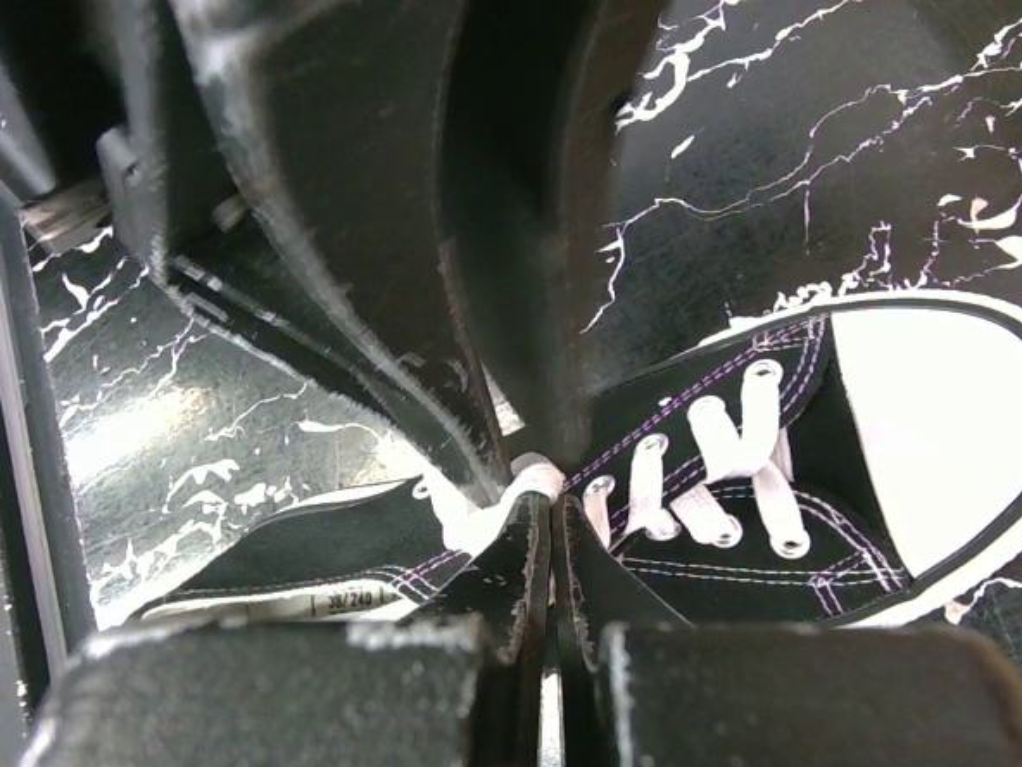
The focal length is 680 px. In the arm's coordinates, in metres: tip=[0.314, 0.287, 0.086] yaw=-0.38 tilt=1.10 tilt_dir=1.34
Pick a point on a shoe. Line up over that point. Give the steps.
Shoe: at (841, 462)
Spot straight below the gripper: (616, 528)
Gap right in the image ≈ 0.064 m
Gap up in the image ≈ 0.013 m
Image right, in the arm's axes = (cos(yaw), sin(yaw)) = (cos(-0.38), sin(-0.38)) = (0.929, -0.371)
Image up, in the arm's axes = (-sin(yaw), cos(yaw)) = (0.371, 0.929)
Move = gap right · image right + gap up · image up = 0.064 · (0.929, -0.371) + 0.013 · (0.371, 0.929) = (0.064, -0.012) m
New position = tip + move = (0.314, 0.287) + (0.064, -0.012) = (0.378, 0.275) m
Length of the move = √(0.064² + (-0.012)²) = 0.065 m
Lined up before the move (within 0.02 m)? 0.065 ≥ 0.02, so no
